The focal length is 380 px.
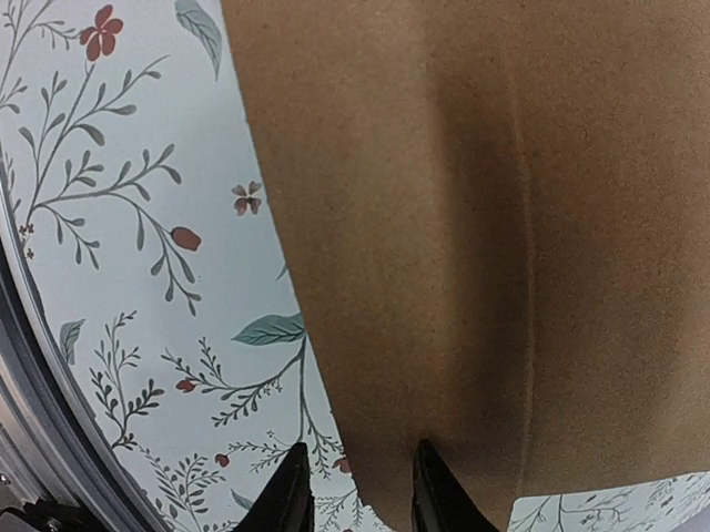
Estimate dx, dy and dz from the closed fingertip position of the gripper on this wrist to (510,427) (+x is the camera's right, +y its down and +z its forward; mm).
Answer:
(49, 0, 15)

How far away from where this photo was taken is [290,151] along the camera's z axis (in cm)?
10.4

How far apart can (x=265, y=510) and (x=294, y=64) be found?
0.356 ft

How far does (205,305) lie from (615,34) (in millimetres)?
156

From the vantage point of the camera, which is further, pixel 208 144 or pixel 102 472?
pixel 102 472

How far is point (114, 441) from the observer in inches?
5.70

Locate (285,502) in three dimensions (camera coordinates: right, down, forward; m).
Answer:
(-0.014, 0.048, 0.065)

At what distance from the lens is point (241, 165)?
111mm

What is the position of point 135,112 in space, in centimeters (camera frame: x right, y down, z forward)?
(-7.2, -4.9, 10.2)

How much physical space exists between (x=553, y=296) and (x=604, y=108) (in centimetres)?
5.6

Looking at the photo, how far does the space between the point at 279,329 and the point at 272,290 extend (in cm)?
1.5

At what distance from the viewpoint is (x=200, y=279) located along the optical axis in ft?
0.400

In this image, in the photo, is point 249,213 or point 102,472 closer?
point 249,213

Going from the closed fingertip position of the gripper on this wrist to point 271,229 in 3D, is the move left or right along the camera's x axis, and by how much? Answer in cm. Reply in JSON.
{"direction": "left", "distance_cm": 2.9}

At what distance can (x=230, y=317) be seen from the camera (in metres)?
0.127

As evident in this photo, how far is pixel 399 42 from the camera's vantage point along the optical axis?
8.7cm

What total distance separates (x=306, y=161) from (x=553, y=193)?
0.225 feet

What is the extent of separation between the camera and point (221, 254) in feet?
0.393

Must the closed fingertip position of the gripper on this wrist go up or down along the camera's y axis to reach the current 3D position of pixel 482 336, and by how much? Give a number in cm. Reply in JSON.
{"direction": "up", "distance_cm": 3.2}

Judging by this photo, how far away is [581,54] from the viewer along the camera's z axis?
0.079 m

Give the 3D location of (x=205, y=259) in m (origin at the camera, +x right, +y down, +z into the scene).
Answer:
(-0.051, -0.001, 0.120)

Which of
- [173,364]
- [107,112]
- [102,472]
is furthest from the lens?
[102,472]

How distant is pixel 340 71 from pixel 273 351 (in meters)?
0.096

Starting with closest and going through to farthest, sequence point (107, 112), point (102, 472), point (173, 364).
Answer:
1. point (107, 112)
2. point (173, 364)
3. point (102, 472)

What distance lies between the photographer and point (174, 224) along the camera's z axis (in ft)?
0.378

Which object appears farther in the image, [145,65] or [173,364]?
[173,364]

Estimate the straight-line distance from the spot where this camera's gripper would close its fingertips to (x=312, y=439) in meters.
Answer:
0.062
